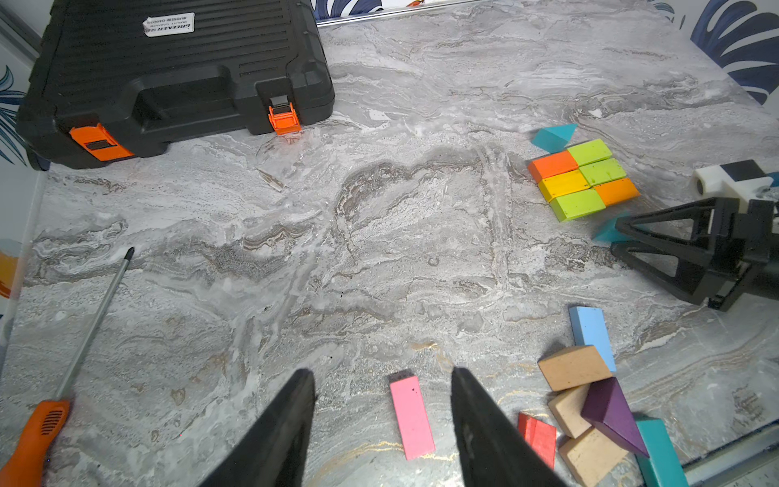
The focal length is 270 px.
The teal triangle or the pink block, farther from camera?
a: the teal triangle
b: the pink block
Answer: a
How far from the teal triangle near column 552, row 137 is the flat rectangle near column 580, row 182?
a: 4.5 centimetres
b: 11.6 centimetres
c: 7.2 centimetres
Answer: c
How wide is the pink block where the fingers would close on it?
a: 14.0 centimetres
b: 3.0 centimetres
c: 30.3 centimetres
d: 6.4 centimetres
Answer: b
